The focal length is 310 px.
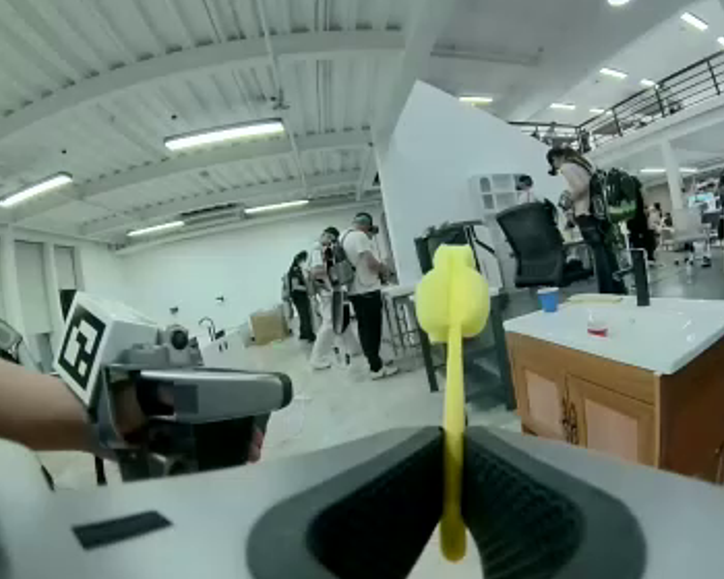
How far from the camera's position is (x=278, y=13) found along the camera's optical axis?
5.922ft

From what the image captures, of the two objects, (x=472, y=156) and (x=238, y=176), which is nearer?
(x=472, y=156)

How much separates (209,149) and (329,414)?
11.810 feet

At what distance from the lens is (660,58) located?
310.2 centimetres

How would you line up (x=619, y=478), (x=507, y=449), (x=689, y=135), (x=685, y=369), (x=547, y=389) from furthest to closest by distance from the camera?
(x=689, y=135)
(x=547, y=389)
(x=685, y=369)
(x=507, y=449)
(x=619, y=478)

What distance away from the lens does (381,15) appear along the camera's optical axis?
75.38 inches

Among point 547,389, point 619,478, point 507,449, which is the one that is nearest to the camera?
point 619,478

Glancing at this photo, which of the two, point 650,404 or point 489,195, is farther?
point 489,195

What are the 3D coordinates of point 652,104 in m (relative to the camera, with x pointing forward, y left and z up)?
(3.643, -5.260, 3.611)

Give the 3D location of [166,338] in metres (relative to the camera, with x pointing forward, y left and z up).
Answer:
(0.265, 0.170, -0.042)

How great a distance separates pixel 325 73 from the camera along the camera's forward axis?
8.682ft

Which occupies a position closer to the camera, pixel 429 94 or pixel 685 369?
pixel 685 369

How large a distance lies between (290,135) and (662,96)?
654.2cm

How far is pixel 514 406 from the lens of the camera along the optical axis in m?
1.806

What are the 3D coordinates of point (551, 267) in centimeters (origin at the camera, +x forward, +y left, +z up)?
(182.4, -125.5, 14.2)

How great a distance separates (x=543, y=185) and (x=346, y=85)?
336.5cm

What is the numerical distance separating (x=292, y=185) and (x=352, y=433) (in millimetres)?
4516

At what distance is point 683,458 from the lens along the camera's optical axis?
408 mm

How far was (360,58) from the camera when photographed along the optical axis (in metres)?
2.456

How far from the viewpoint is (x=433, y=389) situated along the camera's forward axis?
2407 millimetres

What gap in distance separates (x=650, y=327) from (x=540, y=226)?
145.0cm

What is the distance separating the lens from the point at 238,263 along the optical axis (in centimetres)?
576.0

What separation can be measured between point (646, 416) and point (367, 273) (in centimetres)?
255.0
